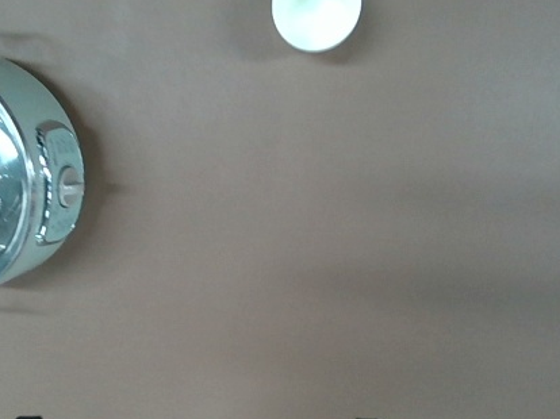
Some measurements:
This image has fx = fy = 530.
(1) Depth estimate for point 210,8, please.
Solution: Around 55.6 centimeters.
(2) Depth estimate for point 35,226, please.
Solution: Around 47.0 centimeters.
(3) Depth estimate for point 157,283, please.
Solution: Around 60.4 centimeters.
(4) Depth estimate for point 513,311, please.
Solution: Around 60.4 centimeters.
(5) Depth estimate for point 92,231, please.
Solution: Around 59.5 centimeters.
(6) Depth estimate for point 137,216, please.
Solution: Around 59.1 centimeters.
